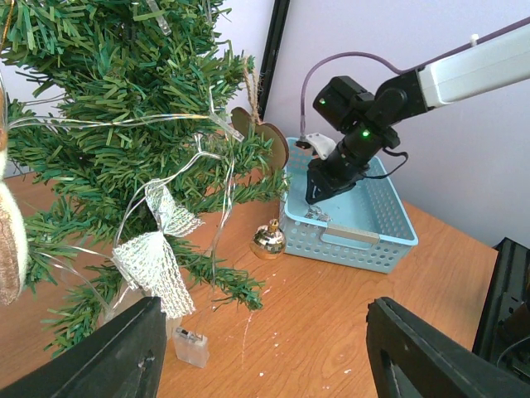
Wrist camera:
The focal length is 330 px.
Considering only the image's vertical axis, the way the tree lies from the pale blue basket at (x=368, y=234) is up.
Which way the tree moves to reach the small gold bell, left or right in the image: right.
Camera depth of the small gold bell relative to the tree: farther.
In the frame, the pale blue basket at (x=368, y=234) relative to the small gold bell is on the right.
